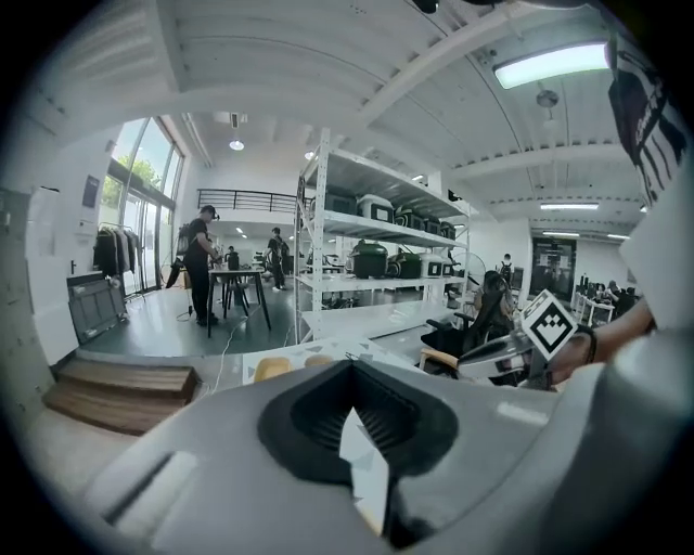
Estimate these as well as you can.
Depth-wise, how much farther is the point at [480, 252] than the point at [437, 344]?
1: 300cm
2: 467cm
1
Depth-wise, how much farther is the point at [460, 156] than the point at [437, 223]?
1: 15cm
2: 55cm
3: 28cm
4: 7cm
3
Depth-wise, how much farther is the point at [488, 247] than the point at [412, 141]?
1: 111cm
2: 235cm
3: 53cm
2
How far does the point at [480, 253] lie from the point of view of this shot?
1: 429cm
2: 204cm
1
